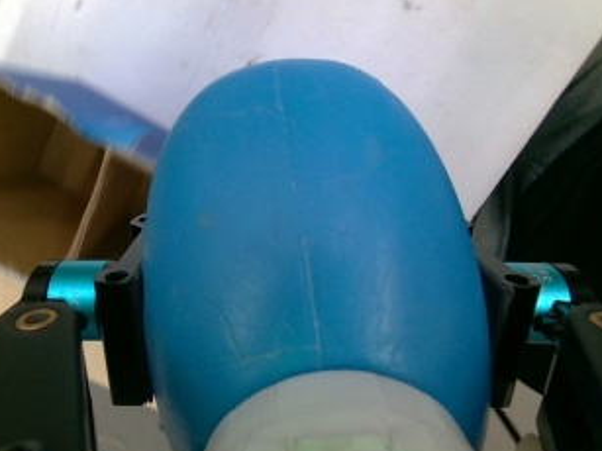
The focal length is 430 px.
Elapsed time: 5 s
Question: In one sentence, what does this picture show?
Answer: It shows a close-up of a rounded blue object between two black gripper jaws with teal fittings, with a white surface and an open brown box behind it.

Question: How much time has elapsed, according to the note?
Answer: 5 seconds

Question: Is the point near (304, 238) more distant from the camera than 42 mm? (yes/no)
Answer: yes

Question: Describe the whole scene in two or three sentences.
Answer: A smooth, scuffed blue object with a whitish rounded part at the bottom fills the middle of the view, with black and teal gripper parts on either side. Behind it is a pale, marked surface. An open cardboard box with a blue flap sits at the left, and dark fabric shows at the right.

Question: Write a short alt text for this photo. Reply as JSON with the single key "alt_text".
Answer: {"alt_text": "A rounded blue object with a pale end between the black and teal parts of a gripper, above a white surface with an open cardboard box to the left"}

Question: Not the pixel distance, the real one: how far is the spot at pixel (299, 285) from the point near (304, 238), in mm?
Answer: 8

